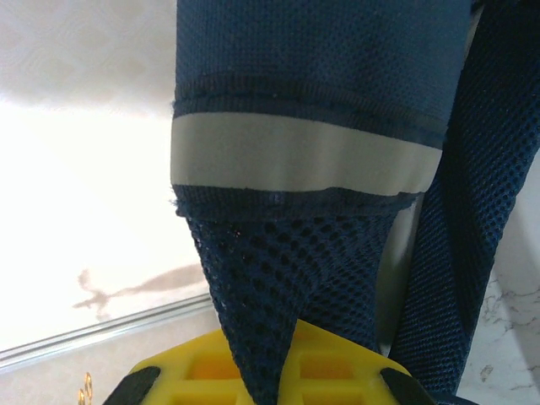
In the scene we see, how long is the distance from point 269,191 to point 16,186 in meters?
0.469

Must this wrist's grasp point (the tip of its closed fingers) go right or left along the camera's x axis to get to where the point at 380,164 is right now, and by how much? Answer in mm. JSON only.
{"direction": "right", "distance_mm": 25}

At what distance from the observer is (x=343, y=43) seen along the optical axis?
6.5 cm

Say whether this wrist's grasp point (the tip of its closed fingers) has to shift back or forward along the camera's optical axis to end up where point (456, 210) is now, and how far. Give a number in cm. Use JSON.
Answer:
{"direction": "forward", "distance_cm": 7.6}

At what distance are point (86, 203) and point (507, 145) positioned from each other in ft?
1.666

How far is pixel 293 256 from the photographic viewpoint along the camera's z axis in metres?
0.070

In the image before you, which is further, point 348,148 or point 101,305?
point 101,305

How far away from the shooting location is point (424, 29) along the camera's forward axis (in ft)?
0.238

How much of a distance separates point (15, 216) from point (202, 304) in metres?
0.600

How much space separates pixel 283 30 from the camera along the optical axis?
0.062m

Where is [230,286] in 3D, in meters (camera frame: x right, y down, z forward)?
(-0.008, 0.016, 0.066)

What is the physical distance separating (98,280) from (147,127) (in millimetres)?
394

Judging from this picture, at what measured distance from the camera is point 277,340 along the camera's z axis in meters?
0.067

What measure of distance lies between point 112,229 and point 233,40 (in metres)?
0.566

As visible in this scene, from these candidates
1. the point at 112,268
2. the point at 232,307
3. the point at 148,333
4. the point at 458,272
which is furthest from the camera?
the point at 148,333

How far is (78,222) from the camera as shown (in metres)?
0.509

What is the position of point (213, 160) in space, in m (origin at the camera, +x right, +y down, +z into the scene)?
(-0.011, -0.009, 0.065)

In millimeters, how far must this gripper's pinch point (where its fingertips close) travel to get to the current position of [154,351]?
899

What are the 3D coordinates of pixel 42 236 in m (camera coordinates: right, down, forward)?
(-0.346, 0.048, 0.501)

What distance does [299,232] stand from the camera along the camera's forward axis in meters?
0.070

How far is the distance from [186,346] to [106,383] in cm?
90.2

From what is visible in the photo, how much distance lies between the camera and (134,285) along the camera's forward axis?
0.748 meters

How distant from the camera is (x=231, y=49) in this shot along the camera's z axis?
0.204 feet

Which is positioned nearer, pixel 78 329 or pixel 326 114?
pixel 326 114

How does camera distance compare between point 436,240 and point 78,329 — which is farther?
point 78,329

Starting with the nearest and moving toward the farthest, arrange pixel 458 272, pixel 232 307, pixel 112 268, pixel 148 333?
pixel 232 307
pixel 458 272
pixel 112 268
pixel 148 333

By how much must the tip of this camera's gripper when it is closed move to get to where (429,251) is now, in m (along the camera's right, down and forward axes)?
(0.085, -0.011, 0.084)
